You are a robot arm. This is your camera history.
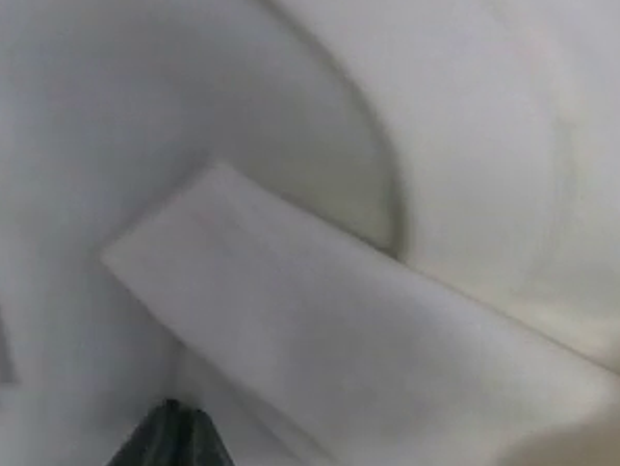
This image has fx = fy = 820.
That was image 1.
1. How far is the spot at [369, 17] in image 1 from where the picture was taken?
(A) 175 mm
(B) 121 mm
B
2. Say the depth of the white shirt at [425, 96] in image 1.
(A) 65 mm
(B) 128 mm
B
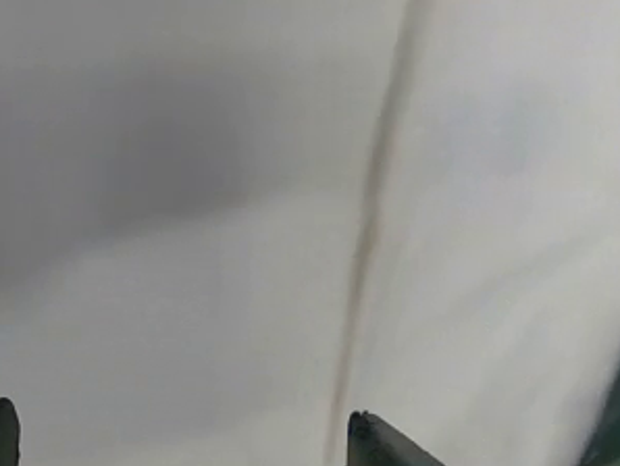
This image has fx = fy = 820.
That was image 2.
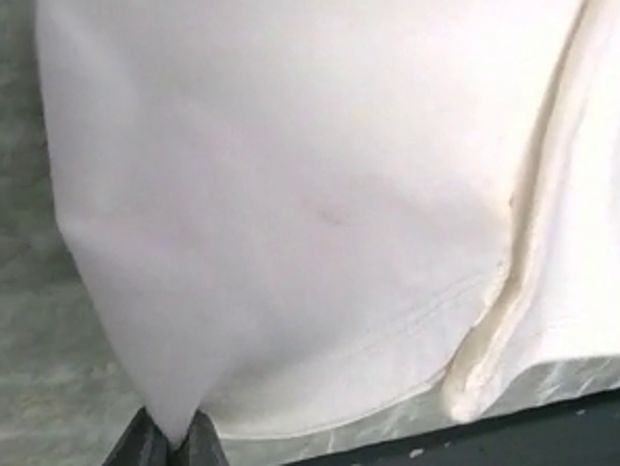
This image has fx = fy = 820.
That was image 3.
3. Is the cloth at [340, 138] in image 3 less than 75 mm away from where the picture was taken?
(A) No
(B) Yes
A
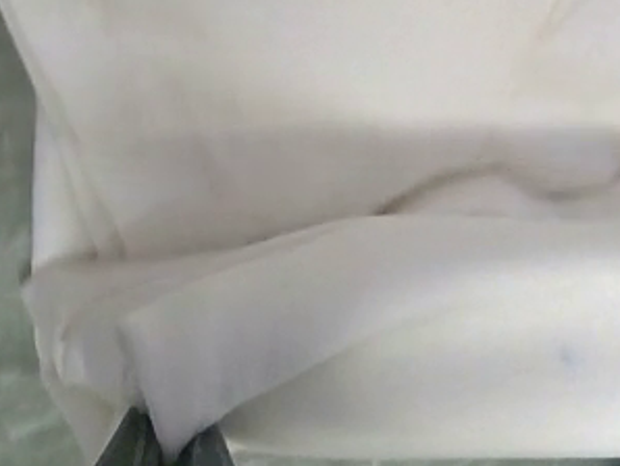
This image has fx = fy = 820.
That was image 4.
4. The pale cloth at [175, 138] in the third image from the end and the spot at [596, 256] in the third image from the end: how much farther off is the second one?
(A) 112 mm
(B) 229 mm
A
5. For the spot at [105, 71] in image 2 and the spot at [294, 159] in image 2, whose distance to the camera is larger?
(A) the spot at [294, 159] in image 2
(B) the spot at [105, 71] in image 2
A
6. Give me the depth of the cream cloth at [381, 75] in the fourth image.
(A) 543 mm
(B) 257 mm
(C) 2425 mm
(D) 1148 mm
B
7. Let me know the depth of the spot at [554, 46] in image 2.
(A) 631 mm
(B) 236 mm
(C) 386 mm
B
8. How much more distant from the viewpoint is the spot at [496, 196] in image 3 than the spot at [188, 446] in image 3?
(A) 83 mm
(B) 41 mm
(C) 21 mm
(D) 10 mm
A
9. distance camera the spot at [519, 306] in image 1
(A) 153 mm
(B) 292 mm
A
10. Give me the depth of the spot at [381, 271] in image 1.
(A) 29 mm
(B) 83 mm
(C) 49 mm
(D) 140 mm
D
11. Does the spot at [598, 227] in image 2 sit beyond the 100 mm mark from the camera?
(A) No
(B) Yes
B
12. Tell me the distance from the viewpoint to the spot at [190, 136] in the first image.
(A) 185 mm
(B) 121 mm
B
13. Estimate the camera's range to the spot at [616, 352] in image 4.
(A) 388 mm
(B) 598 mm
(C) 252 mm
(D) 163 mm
D
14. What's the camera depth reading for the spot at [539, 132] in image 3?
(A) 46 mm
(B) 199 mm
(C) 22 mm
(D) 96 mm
B
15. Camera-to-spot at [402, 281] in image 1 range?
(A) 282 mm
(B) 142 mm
B
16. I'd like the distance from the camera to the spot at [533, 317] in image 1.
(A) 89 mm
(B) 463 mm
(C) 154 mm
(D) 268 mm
C
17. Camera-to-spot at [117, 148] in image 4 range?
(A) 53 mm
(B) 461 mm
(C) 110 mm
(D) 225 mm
D
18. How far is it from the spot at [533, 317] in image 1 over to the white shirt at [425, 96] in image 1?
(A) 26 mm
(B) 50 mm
B
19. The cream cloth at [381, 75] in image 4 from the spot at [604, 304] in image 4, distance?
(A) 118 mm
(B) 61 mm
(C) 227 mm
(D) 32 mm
A
